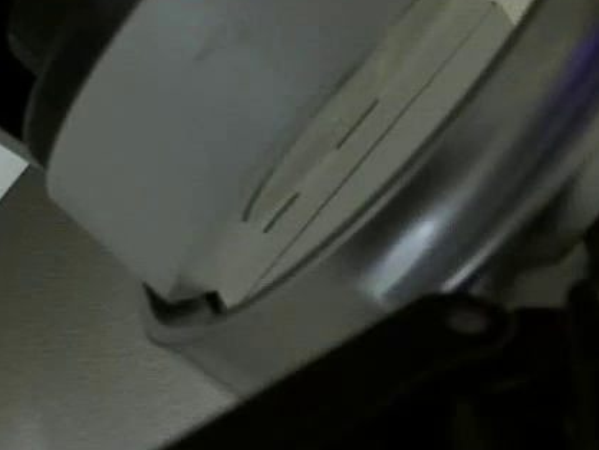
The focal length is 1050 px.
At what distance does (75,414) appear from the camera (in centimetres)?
82.0

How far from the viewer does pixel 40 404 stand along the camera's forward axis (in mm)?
841

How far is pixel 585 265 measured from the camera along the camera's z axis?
0.145 meters

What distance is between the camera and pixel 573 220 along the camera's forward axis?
15.3cm

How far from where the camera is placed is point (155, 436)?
77.9cm

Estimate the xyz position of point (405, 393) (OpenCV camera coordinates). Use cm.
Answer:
(1.1, 1.7, 10.8)

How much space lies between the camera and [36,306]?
87.5 centimetres

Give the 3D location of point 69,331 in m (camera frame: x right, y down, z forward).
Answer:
(-0.174, 0.080, 0.850)

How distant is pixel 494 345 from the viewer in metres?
0.117

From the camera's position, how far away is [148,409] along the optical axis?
0.791 meters

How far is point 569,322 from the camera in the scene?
122 millimetres
